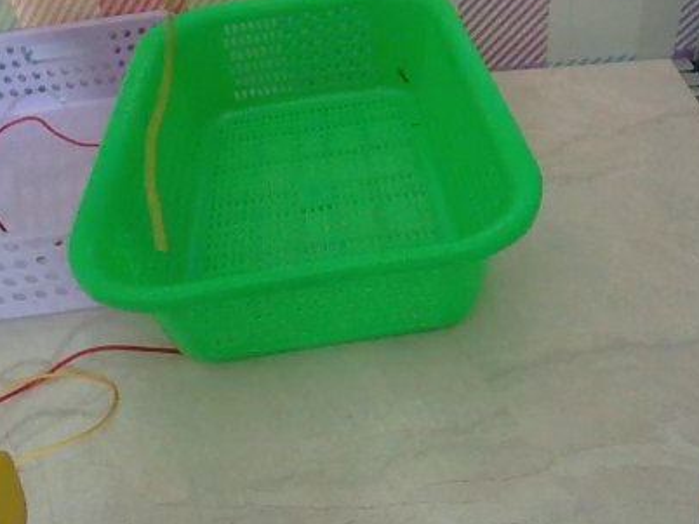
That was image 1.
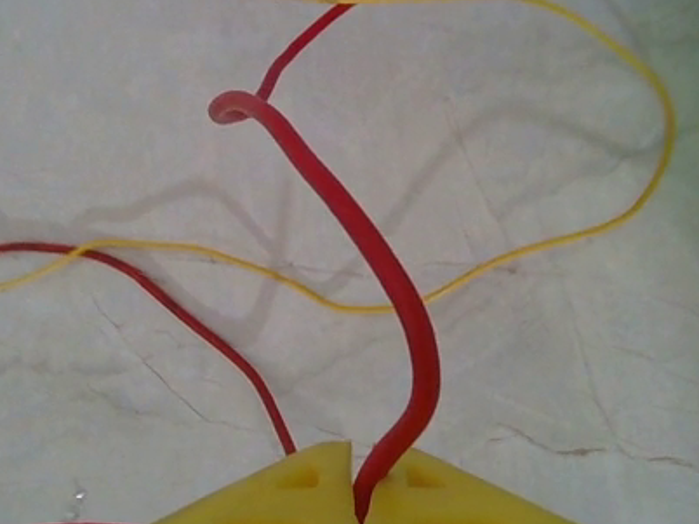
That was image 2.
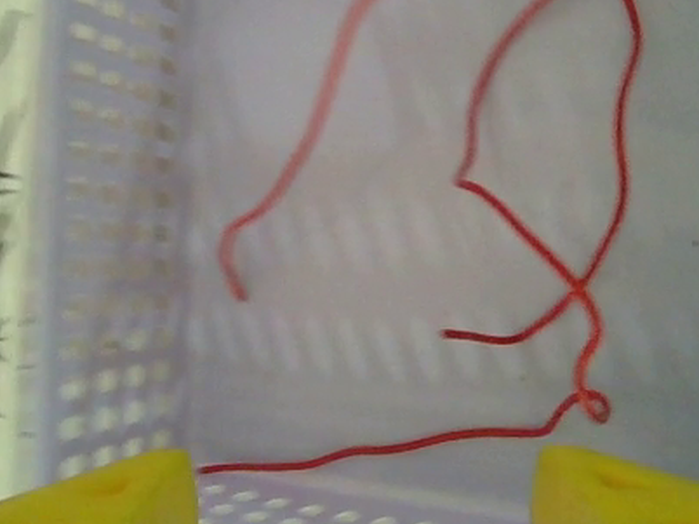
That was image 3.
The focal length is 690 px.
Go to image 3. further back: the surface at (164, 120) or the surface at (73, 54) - the surface at (164, 120)
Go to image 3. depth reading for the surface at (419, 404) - 0.269 metres
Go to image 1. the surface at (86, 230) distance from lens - 0.387 metres
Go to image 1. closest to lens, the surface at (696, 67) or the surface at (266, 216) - the surface at (266, 216)
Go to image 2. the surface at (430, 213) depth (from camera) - 0.211 metres
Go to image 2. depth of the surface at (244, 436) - 0.215 metres
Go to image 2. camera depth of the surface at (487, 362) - 0.201 metres
